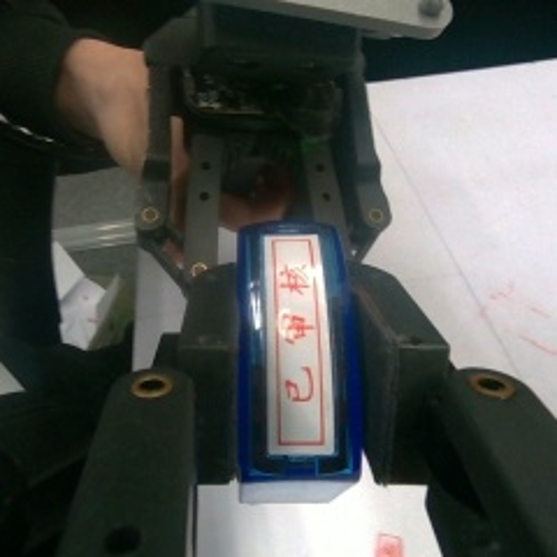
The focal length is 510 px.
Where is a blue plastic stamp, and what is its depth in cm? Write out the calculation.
Position in the image: (298, 346)
Opposite edges: (299, 223), (299, 500)
Apparent size = 500 - 223 = 277 px
True size ≈ 4.8 cm
Distance = focal length × true size / apparent size = 510 × 4.8 / 277 = 8.8 cm
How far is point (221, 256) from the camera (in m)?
0.33
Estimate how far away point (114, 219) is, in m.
1.36
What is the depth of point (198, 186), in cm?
16.9
